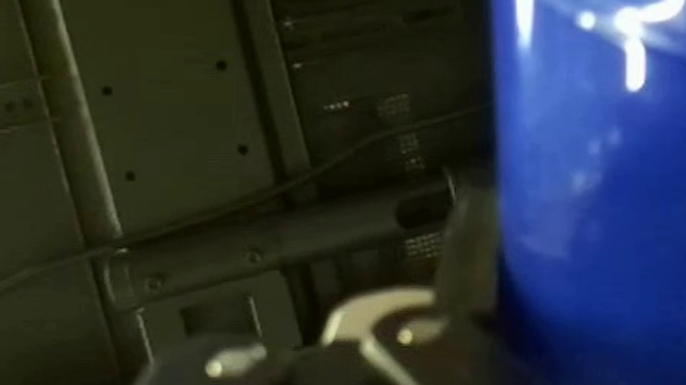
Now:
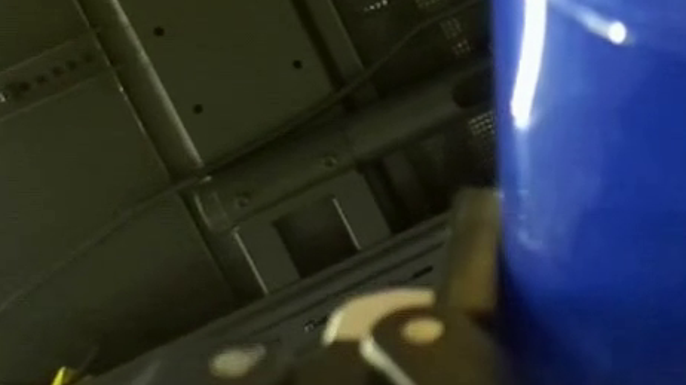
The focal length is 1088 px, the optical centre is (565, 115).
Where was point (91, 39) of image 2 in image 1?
[35, 84]
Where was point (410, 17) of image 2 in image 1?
[368, 124]
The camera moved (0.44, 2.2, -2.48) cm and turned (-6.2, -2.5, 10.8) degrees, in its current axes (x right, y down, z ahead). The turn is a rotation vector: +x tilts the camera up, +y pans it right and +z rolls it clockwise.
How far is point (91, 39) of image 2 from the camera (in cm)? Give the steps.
Same point in image 1: (35, 84)
Lens distortion: small
With the camera's turn undone = (35, 84) rotated by (6.2, 2.5, -10.8) degrees = (83, 62)
Shift in y = 62 - 39 = 23 px
Pixels from centre = 62 - 115 = -53 px
Depth = (focal length * move down - pixels from centre * move ahead) / shift = (1088 * 2.2 - (-53) * (-2.48)) / 23 = (2393.6 - 131.44) / 23 = 2262.16 / 23 = 98.4 cm
